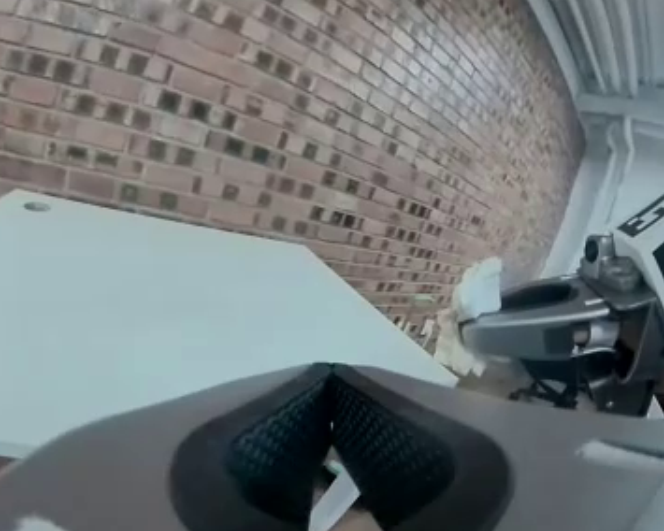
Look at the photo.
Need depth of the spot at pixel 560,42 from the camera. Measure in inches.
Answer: About 53.1 in
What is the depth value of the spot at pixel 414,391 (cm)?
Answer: About 8.7 cm
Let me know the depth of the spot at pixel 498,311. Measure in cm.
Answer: About 19.7 cm
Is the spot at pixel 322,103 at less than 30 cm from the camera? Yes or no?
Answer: No
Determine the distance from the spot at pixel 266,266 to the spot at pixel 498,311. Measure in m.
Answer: About 0.525 m
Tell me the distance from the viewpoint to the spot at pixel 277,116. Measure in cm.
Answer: About 69.3 cm
